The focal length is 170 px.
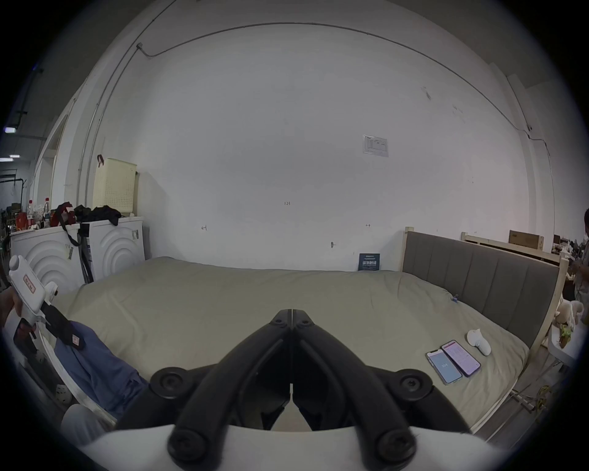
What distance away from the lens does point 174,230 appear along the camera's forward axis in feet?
4.052

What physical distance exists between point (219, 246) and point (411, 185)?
1.615m

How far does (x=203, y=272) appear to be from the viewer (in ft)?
3.263

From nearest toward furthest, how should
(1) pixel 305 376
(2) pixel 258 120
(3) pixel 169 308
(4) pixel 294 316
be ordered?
(1) pixel 305 376 < (4) pixel 294 316 < (3) pixel 169 308 < (2) pixel 258 120

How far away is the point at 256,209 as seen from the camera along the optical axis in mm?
1220

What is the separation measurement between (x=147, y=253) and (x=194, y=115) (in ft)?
4.379

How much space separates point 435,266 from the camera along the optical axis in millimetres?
794

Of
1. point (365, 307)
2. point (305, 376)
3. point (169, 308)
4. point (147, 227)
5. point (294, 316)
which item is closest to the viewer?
point (305, 376)

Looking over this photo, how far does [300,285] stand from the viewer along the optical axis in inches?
36.21

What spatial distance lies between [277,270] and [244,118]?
1.190m

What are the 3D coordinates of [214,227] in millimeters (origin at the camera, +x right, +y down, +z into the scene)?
(-604, -60, 1233)

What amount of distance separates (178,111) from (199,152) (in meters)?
0.586

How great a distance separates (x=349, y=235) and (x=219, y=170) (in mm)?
1097

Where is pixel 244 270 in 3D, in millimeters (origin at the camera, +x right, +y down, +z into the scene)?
(-328, 230, 1109)

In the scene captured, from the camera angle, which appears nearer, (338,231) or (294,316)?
(294,316)

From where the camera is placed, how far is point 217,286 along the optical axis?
816mm

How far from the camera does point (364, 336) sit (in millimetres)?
487

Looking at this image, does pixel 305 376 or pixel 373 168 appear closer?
pixel 305 376

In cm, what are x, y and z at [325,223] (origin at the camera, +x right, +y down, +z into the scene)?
(22.0, -9.2, 123.2)

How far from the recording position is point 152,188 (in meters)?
1.194

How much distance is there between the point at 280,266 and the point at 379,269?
0.789 m

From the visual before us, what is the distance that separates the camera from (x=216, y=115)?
1.126 meters

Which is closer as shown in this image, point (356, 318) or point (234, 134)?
point (356, 318)
